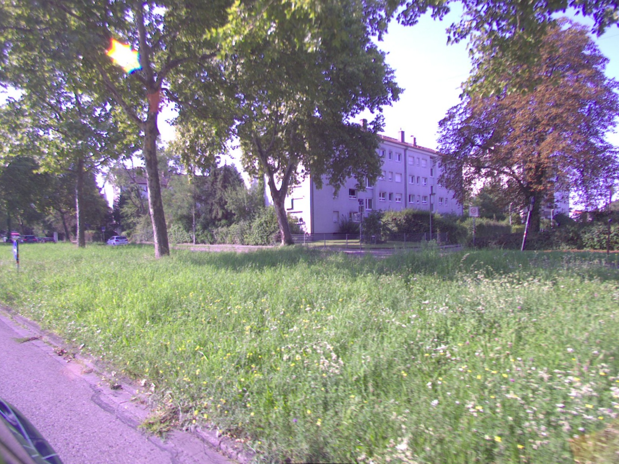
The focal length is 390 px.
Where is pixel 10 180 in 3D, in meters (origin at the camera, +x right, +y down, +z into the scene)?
(-32.95, -5.53, 43.86)

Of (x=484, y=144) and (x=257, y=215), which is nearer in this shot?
(x=484, y=144)

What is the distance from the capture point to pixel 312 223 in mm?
41912

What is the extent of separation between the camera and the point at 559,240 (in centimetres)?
2132

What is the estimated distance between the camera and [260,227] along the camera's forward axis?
129ft

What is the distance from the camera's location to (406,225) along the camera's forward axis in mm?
38434

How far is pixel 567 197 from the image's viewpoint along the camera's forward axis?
24.3 metres

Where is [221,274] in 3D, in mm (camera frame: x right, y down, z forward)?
(-1725, 816, 7667)

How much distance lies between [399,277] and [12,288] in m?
7.85

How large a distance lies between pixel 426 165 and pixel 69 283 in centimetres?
5711

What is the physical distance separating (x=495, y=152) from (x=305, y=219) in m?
22.6

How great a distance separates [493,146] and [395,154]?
30.2 m

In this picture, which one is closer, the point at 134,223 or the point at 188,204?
the point at 188,204

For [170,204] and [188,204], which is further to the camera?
[170,204]

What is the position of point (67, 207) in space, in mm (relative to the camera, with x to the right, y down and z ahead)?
(-46786, -4537, 76517)

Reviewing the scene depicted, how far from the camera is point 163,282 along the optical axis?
7240 millimetres

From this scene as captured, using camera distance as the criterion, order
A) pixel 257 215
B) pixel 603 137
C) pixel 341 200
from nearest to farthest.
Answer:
pixel 603 137 → pixel 257 215 → pixel 341 200

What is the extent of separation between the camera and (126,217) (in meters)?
73.8

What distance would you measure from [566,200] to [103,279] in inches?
1048

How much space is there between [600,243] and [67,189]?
8268 cm

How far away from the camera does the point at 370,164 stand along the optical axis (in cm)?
3078

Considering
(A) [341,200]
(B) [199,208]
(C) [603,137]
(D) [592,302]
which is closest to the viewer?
(D) [592,302]

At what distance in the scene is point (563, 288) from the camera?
5438mm
